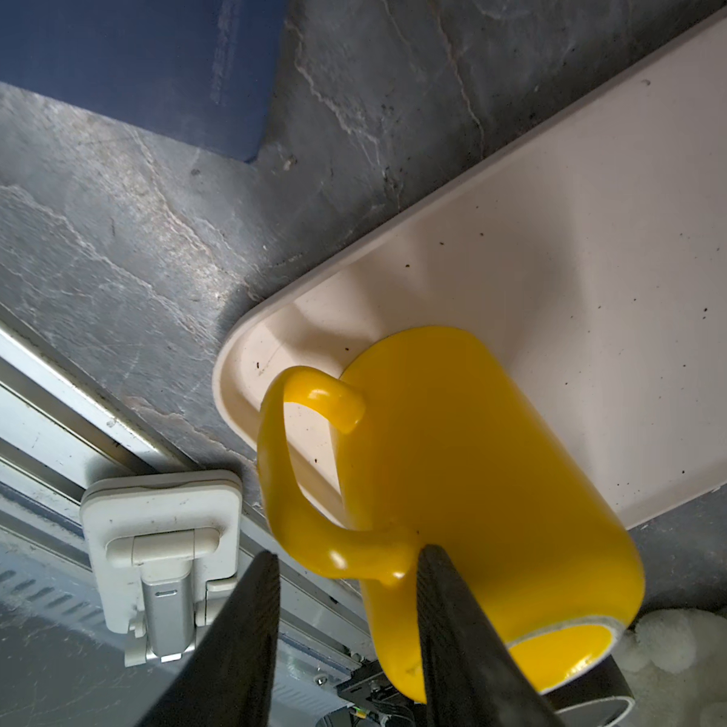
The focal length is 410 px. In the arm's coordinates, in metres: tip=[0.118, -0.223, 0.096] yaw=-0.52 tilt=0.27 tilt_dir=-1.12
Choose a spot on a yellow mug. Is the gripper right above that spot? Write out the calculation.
Yellow mug: at (460, 475)
Spot straight below the gripper: (348, 573)
Gap right in the picture ≈ 0.036 m
Gap up in the picture ≈ 0.002 m
Picture right, in the arm's axes = (cos(yaw), sin(yaw)) = (cos(-0.52), sin(-0.52)) = (0.868, -0.497)
Picture up, in the arm's axes = (-sin(yaw), cos(yaw)) = (0.497, 0.868)
Move = gap right × picture right + gap up × picture up = 0.036 × (0.868, -0.497) + 0.002 × (0.497, 0.868) = (0.032, -0.016) m
New position = tip + move = (0.118, -0.223) + (0.032, -0.016) = (0.150, -0.239) m
Length of the move = √(0.032² + (-0.016)²) = 0.036 m
Lined up (within 0.02 m)? 0.036 ≥ 0.02, so no
